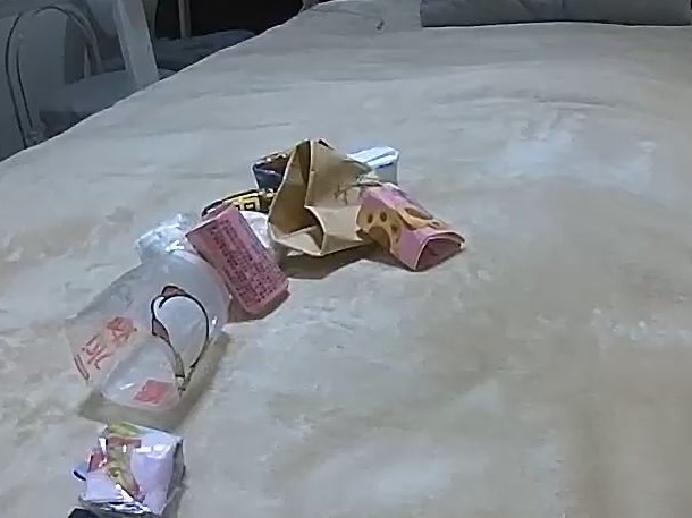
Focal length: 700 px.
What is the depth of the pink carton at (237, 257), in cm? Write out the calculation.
Physical size ≈ 6.5 cm
Opposite edges: (208, 218), (273, 305)
Size in the image = sqrt((273 - 208)^2 + (305 - 218)^2) = 109 px
Distance = focal length * physical size / size in the image = 700 * 6.5 / 109 = 41.7 cm
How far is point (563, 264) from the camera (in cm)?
43.6
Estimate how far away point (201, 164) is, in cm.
65.6
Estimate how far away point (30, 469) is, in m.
0.33
